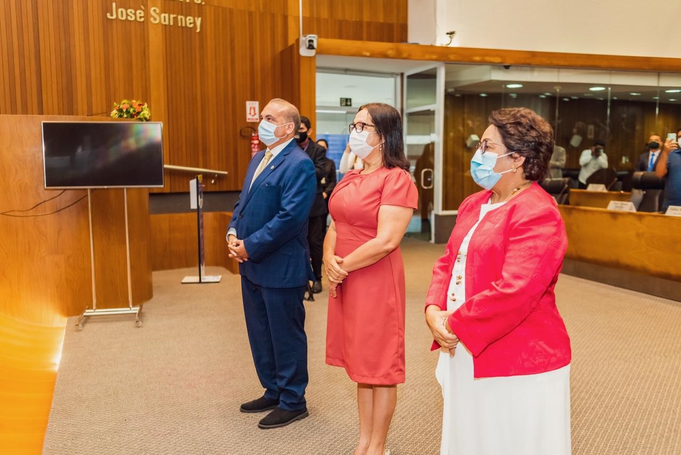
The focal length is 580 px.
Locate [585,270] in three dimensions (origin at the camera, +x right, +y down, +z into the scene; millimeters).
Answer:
(2921, 517, 6973)

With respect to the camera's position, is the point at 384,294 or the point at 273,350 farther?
the point at 273,350

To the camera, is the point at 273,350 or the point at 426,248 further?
the point at 426,248

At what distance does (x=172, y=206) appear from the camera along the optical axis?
7.89 metres

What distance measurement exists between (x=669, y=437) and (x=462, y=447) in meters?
1.76

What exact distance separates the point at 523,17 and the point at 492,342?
887 centimetres

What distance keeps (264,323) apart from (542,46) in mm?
8090

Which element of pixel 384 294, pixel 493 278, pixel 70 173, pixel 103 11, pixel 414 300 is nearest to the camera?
pixel 493 278

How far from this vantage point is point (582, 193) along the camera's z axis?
319 inches

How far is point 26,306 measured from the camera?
16.5 ft

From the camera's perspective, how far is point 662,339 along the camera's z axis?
460 centimetres

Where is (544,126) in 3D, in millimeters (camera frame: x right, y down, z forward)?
(622, -308, 1787)

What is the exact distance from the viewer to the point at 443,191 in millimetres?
9484

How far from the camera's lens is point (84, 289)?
5266 mm

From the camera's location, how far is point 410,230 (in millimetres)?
10203

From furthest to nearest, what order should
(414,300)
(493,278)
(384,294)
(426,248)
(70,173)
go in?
1. (426,248)
2. (414,300)
3. (70,173)
4. (384,294)
5. (493,278)

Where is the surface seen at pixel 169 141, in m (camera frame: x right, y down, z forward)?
(-2.29, -1.14, 7.83)

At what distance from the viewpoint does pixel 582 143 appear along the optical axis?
1010 centimetres

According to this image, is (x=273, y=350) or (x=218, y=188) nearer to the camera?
(x=273, y=350)

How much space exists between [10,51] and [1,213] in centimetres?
293

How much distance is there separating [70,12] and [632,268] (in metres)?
7.13

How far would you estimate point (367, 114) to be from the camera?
2506mm

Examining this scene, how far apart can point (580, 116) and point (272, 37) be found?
539 cm
